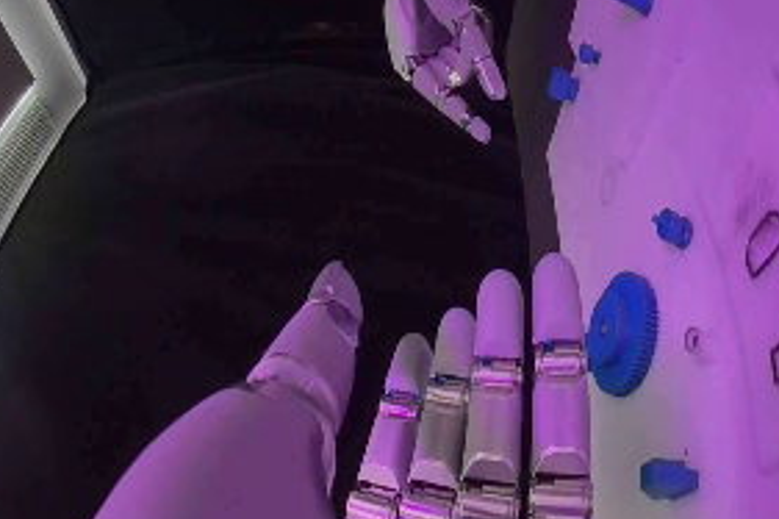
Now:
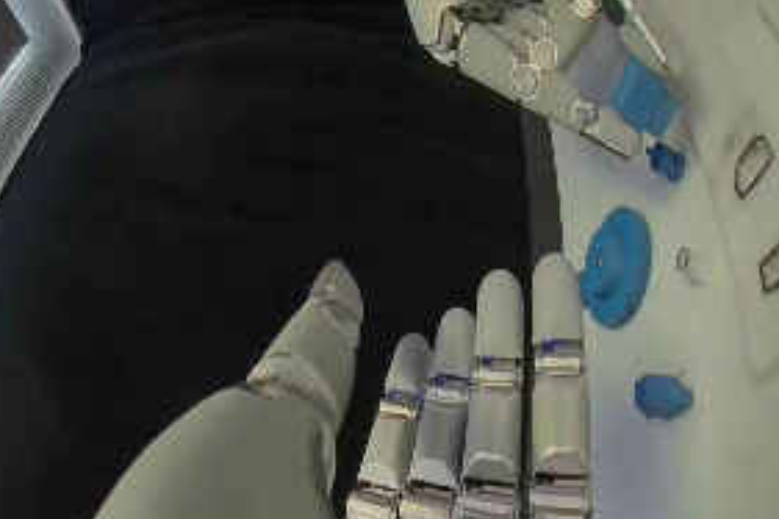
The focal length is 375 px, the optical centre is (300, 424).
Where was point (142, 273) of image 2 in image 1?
[142, 320]
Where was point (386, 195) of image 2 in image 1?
[386, 242]
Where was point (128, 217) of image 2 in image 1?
[129, 262]
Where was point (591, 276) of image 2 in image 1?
[595, 343]
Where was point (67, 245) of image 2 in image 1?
[69, 288]
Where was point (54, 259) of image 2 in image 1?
[55, 301]
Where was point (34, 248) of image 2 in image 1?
[36, 289]
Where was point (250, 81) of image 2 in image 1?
[251, 126]
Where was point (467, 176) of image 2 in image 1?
[467, 220]
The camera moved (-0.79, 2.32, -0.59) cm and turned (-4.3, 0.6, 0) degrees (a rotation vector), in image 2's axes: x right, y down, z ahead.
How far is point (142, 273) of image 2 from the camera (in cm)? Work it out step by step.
In image 1: (142, 320)
Lens distortion: too large to triangulate
Estimated depth ≈ 71.8 cm
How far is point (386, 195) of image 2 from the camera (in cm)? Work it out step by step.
In image 1: (386, 242)
Lens distortion: too large to triangulate
Estimated depth ≈ 64.8 cm
